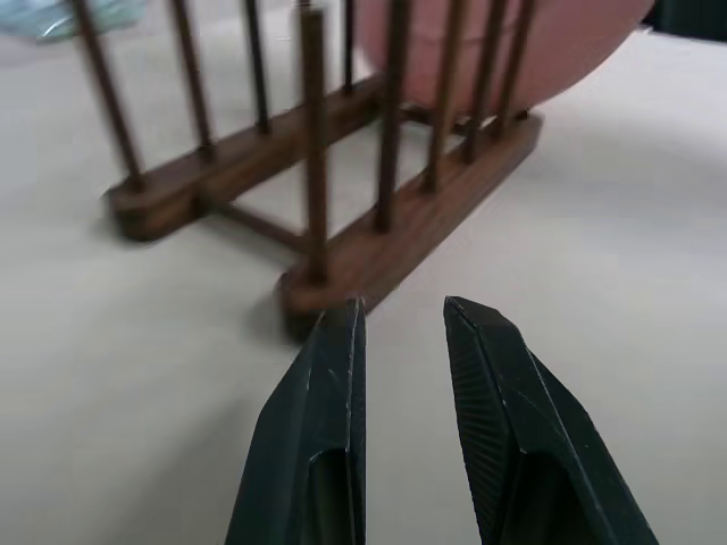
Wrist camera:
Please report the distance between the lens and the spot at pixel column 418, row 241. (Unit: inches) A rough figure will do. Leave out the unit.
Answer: 7
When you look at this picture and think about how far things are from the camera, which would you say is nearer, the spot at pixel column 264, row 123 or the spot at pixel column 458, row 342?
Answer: spot at pixel column 458, row 342
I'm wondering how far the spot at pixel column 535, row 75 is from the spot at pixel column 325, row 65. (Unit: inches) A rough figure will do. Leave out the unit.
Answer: 7
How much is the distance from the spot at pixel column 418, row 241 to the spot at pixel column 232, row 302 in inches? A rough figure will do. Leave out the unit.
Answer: 3
